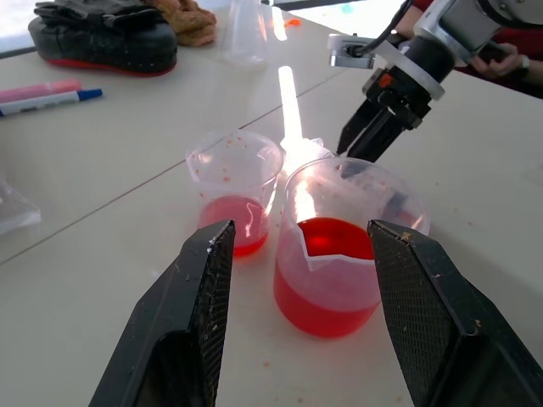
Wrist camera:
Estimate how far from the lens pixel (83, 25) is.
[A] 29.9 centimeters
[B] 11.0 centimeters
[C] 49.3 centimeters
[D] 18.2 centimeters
C
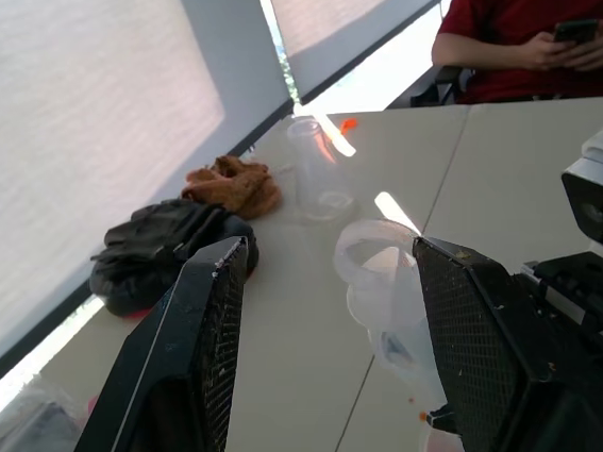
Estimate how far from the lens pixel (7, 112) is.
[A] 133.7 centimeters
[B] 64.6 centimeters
B
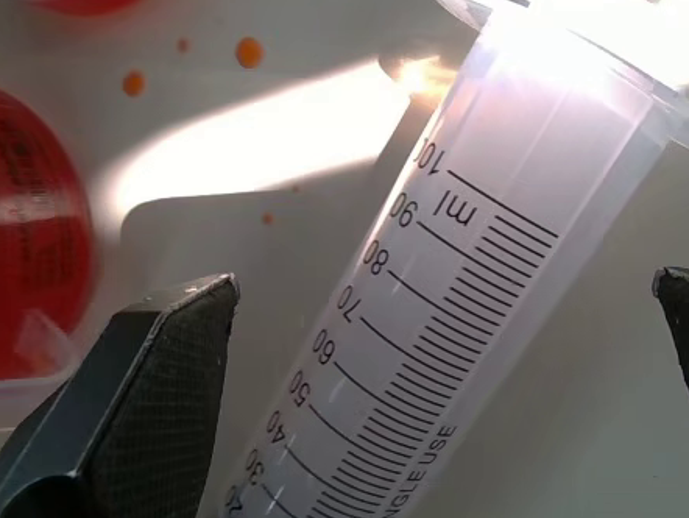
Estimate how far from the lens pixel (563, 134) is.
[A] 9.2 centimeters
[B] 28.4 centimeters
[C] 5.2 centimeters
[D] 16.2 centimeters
A
